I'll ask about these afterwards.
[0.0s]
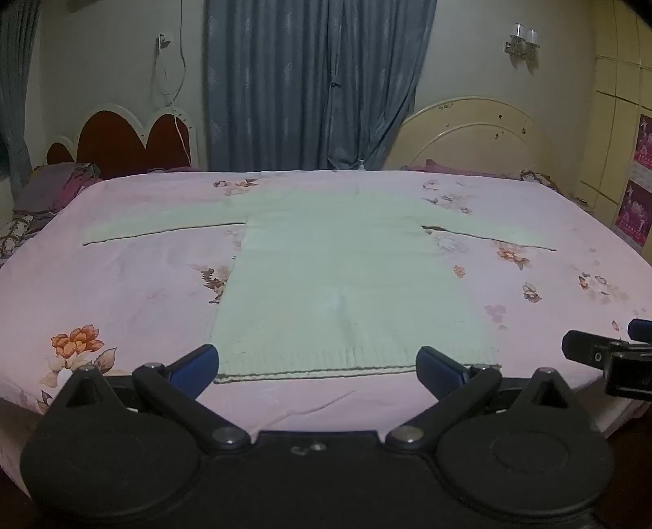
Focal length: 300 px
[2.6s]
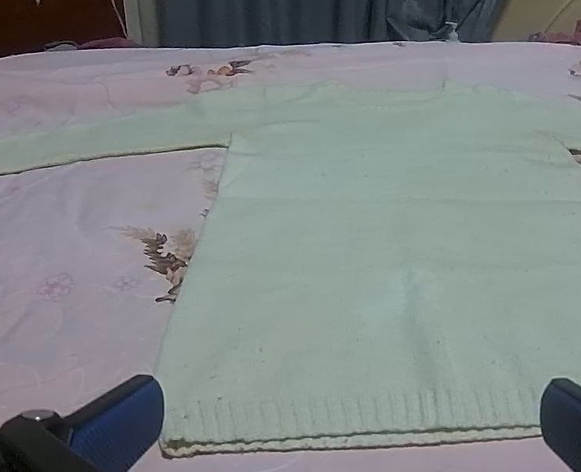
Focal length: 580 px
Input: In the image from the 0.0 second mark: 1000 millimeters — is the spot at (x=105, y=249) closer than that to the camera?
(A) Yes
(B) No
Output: (A)
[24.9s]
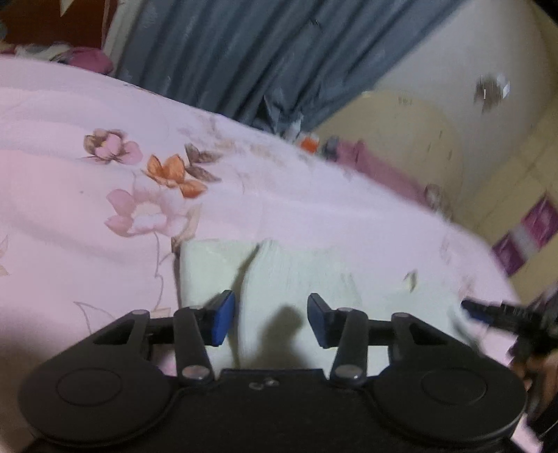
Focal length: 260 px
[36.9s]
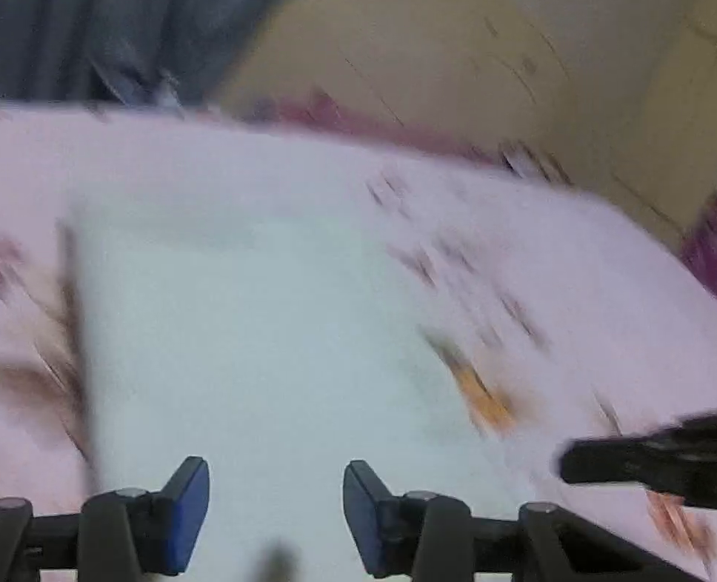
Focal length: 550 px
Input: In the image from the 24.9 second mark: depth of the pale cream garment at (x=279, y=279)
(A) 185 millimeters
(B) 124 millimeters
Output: (A)
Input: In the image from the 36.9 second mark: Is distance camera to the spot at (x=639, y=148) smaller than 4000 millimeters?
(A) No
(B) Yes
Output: (B)
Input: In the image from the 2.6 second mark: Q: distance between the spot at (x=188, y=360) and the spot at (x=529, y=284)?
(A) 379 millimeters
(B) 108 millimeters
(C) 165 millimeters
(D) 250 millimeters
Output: (D)
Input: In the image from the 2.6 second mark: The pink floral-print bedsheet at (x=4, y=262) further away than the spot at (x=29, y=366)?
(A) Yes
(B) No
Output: (A)
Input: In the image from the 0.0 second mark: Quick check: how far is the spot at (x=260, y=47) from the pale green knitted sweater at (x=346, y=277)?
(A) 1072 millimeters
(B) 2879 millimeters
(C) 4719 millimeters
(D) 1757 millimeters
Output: (D)
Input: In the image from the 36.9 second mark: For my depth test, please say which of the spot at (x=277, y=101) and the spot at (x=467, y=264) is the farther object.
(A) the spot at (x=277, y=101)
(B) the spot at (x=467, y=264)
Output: (A)
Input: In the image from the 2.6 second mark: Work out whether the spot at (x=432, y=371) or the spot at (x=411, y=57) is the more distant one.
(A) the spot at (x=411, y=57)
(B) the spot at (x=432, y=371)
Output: (A)
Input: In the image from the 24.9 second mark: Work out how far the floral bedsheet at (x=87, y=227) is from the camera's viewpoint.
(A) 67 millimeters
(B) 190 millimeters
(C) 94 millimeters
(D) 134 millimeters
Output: (D)
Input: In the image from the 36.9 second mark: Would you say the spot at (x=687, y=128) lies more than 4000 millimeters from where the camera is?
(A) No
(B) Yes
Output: (A)
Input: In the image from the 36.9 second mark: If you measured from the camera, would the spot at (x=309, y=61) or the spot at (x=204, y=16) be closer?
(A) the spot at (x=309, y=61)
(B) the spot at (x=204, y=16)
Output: (B)
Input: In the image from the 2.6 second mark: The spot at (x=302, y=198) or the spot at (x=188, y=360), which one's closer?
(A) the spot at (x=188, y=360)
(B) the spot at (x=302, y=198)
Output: (A)
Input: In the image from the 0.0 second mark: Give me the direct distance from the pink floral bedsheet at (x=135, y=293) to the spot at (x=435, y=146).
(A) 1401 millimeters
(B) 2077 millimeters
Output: (B)
